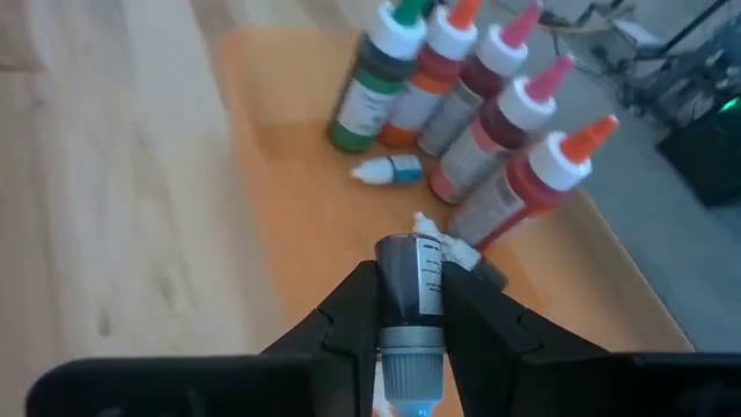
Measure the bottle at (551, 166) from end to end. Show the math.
Actual size ≈ 10.7 cm
Opposite edges: (465, 240), (612, 115)
Size in the image = √((612 - 465)² + (240 - 115)²) = 193 px
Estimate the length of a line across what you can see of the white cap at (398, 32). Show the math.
Actual size ≈ 2.6 cm
Opposite edges: (376, 22), (422, 44)
Size in the image = √((422 - 376)² + (44 - 22)²) = 51 px
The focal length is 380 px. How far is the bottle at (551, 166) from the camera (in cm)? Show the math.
Depth = focal length × actual size / size in the image = 380 × 10.7 / 193 = 21.1 cm
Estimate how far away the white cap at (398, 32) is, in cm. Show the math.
Depth = focal length × actual size / size in the image = 380 × 2.6 / 51 = 19.4 cm
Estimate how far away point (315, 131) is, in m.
0.262
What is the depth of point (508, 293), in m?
0.251
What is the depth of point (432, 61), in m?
0.217
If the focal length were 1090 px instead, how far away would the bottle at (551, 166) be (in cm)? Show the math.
Depth = focal length × actual size / size in the image = 1090 × 10.7 / 193 = 60.4 cm
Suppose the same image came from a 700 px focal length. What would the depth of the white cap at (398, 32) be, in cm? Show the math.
Depth = focal length × actual size / size in the image = 700 × 2.6 / 51 = 35.7 cm
